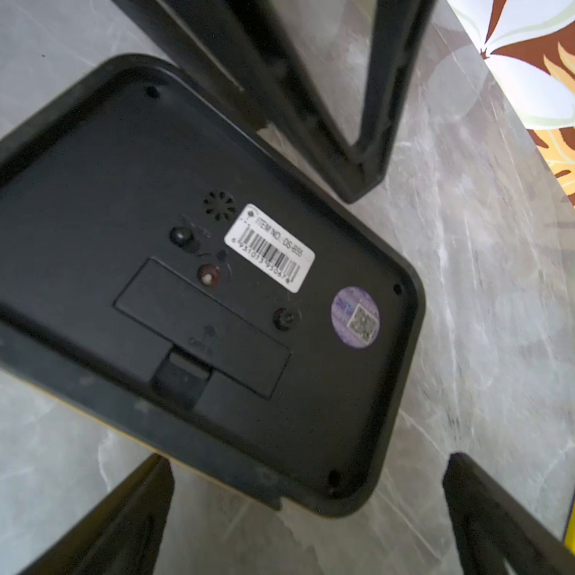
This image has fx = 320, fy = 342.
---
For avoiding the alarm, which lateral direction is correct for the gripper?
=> Right
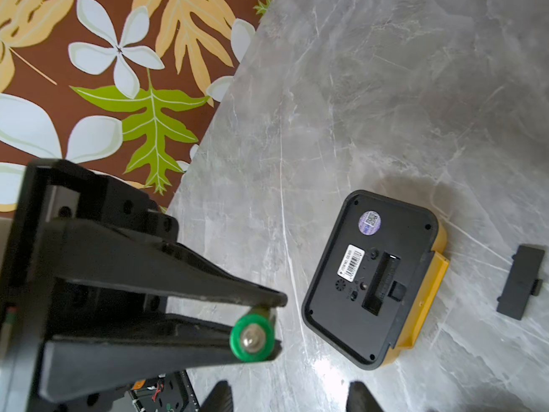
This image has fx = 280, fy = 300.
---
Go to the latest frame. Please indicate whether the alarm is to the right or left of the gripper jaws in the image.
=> Right
